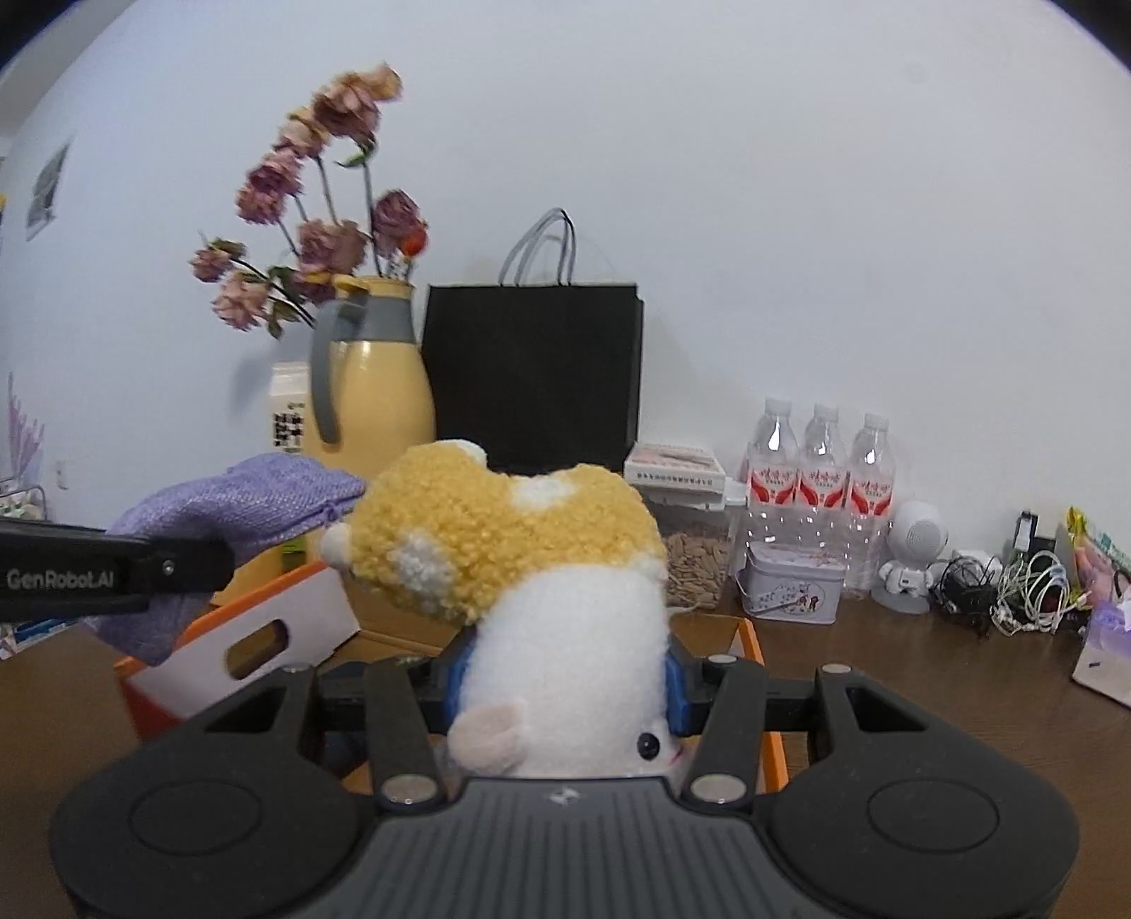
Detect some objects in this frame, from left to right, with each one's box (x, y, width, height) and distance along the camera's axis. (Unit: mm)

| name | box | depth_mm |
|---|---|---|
| dried rose | [190, 245, 42, 38] | 536 |
| dried rose | [213, 274, 56, 57] | 484 |
| dried rose | [235, 185, 50, 39] | 488 |
| dried rose | [247, 148, 55, 48] | 409 |
| dried rose | [274, 108, 55, 50] | 433 |
| dried rose | [298, 219, 68, 55] | 466 |
| yellow pitcher | [305, 275, 130, 205] | 450 |
| dried rose | [312, 72, 67, 72] | 332 |
| dried rose | [358, 62, 45, 40] | 347 |
| dried rose | [373, 189, 48, 68] | 466 |
| dried rose | [399, 221, 29, 37] | 436 |
| black paper bag | [422, 283, 221, 191] | 547 |
| clear plastic container | [640, 480, 105, 130] | 527 |
| plastic water bottle | [742, 399, 57, 106] | 569 |
| plastic water bottle | [797, 404, 51, 105] | 557 |
| plastic water bottle | [845, 414, 51, 177] | 540 |

